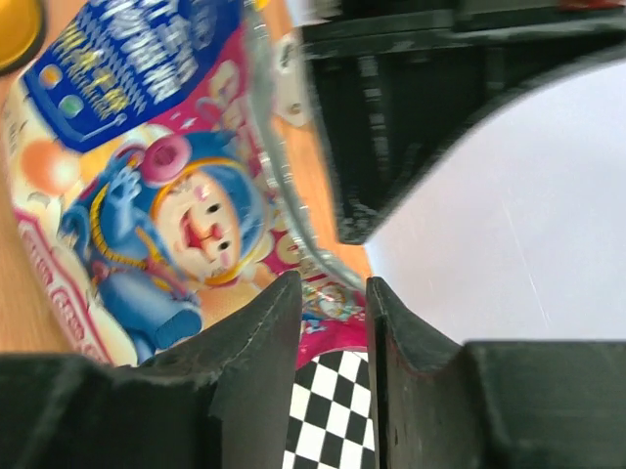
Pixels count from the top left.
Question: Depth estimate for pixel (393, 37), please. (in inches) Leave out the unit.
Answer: 5.0

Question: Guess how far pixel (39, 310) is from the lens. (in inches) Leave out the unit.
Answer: 14.8

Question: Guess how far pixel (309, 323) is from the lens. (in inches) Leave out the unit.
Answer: 9.2

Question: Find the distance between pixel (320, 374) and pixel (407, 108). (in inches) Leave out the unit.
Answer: 18.5

